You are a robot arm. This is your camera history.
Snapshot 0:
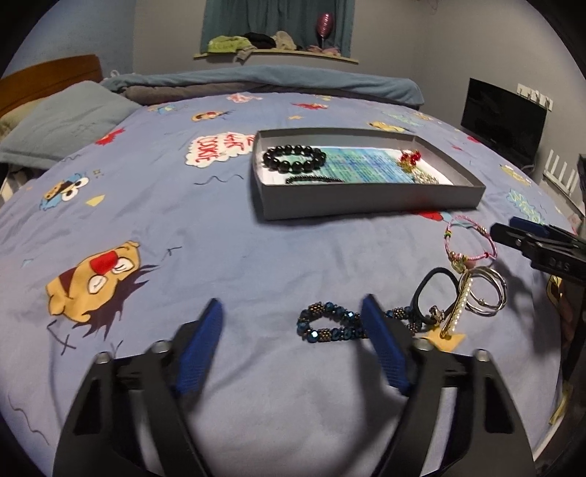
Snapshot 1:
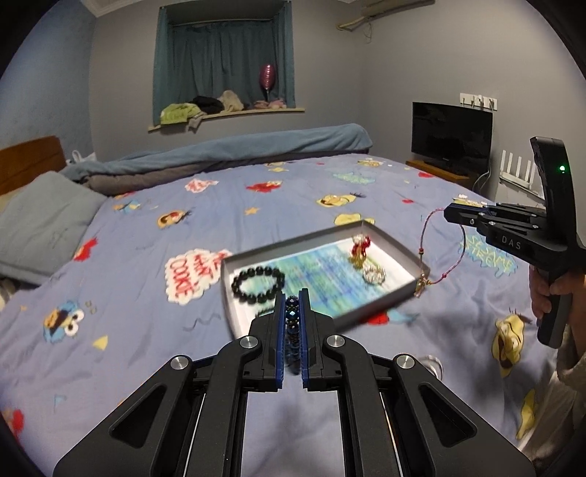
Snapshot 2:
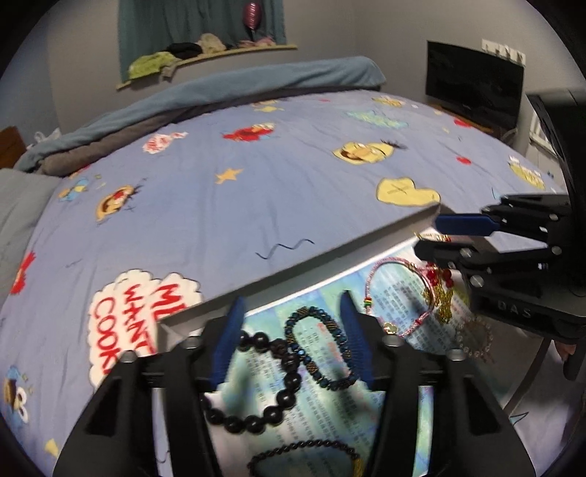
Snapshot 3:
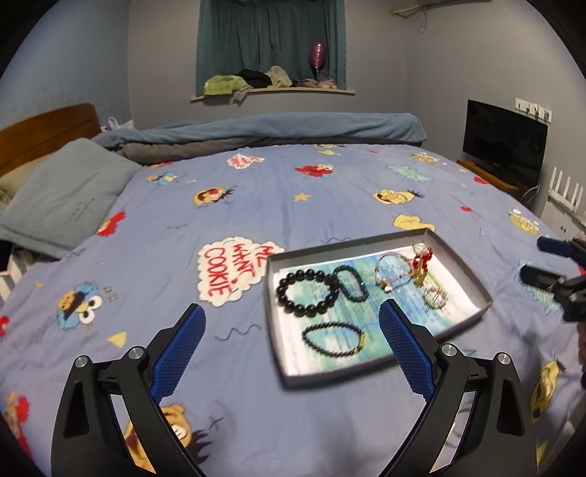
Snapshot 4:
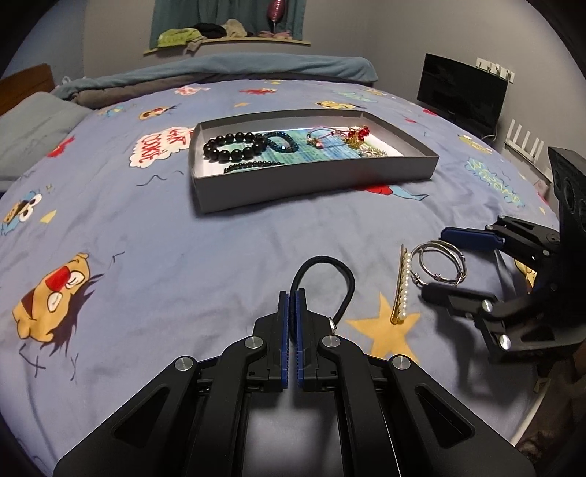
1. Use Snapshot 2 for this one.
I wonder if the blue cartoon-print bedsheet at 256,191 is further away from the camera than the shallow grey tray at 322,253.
yes
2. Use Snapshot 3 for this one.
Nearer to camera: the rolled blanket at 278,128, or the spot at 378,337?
spot at 378,337
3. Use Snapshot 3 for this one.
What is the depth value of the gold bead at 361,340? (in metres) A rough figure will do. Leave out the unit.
0.24
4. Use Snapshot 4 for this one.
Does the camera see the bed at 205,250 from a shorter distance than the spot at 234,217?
yes
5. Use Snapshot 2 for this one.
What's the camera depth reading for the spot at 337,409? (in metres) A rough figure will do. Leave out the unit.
0.12
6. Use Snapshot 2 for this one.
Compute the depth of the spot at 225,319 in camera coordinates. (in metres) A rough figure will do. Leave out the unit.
0.09
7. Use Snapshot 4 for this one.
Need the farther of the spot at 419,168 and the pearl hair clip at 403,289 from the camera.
spot at 419,168
